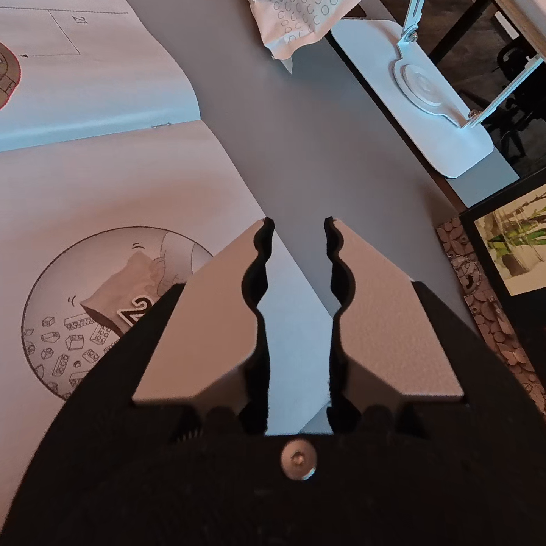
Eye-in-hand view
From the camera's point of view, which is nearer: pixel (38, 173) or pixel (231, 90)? pixel (38, 173)
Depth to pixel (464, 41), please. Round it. 247 cm
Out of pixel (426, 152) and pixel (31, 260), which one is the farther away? pixel (426, 152)
